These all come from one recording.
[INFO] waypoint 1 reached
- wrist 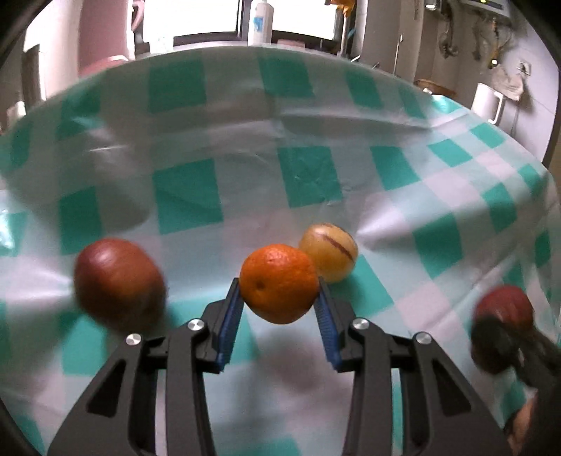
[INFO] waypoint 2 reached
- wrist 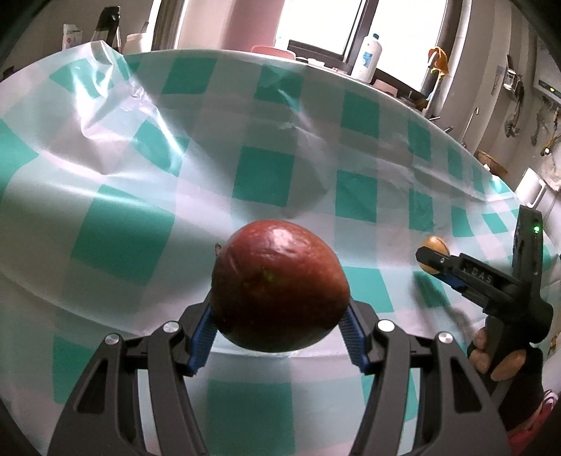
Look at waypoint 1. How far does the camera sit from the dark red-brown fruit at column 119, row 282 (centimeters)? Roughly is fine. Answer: About 9 cm
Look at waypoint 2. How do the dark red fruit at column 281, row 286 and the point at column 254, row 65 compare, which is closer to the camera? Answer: The dark red fruit at column 281, row 286
